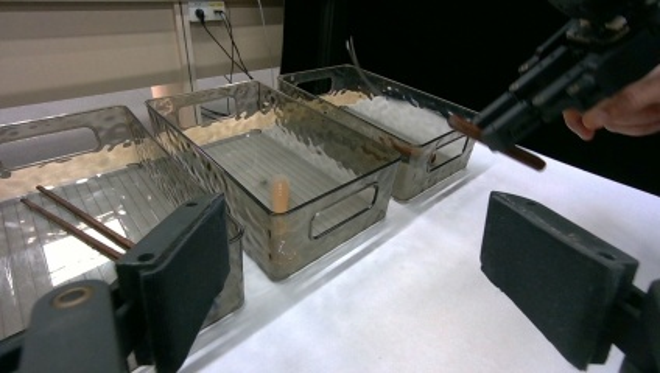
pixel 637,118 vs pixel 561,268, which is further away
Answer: pixel 637,118
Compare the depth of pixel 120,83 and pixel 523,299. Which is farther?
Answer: pixel 120,83
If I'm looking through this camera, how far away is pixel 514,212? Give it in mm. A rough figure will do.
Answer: about 83 mm
